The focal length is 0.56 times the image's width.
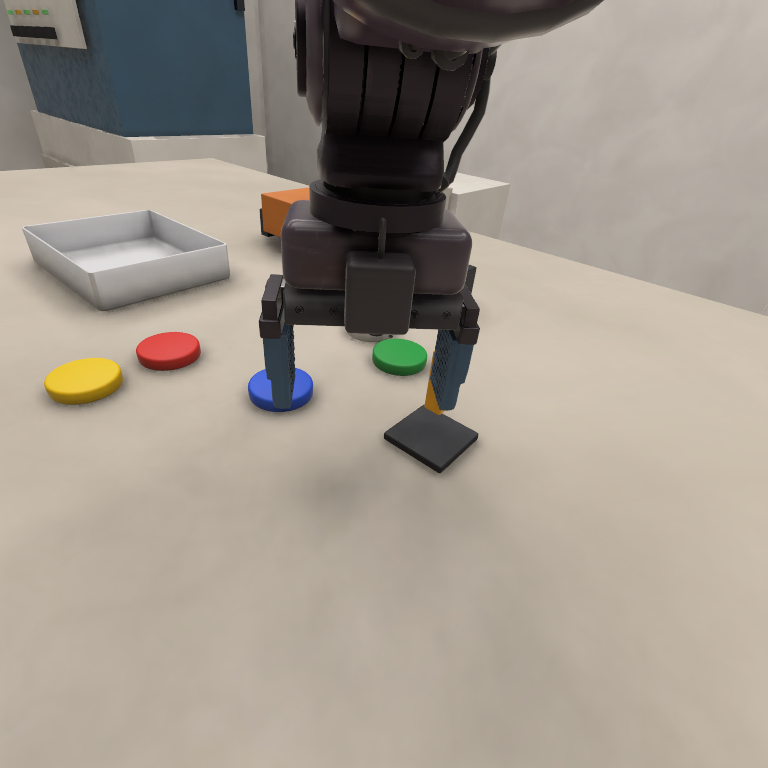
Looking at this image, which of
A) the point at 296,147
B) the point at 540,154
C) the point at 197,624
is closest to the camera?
the point at 197,624

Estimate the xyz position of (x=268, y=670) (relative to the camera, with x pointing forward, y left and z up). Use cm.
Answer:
(23.0, 5.9, -14.8)

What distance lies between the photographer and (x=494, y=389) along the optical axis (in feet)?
1.514

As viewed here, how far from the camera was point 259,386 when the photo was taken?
41.0 cm

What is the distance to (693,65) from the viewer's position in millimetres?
2490

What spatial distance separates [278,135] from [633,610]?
5.454m

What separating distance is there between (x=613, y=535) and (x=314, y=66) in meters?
0.333

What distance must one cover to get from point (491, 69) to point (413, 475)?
26.3 centimetres

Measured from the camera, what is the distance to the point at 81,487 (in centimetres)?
31.7

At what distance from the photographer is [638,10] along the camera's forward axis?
8.363 ft

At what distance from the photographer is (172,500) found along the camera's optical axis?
1.028 feet

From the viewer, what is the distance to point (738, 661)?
0.252 meters

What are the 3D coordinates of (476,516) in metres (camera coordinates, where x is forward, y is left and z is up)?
(0.323, -0.067, -0.096)

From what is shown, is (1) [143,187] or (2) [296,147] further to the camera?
(2) [296,147]

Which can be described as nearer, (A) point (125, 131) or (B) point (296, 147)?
(A) point (125, 131)

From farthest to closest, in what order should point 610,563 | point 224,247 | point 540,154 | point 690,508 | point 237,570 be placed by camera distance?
point 540,154
point 224,247
point 690,508
point 610,563
point 237,570

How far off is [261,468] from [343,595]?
122 millimetres

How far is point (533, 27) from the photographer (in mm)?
108

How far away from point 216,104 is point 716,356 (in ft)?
9.905

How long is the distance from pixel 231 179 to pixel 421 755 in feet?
4.272

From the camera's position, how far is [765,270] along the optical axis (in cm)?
263.2

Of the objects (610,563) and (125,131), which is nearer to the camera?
(610,563)

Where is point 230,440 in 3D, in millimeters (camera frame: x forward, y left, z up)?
(368, 127, -47)
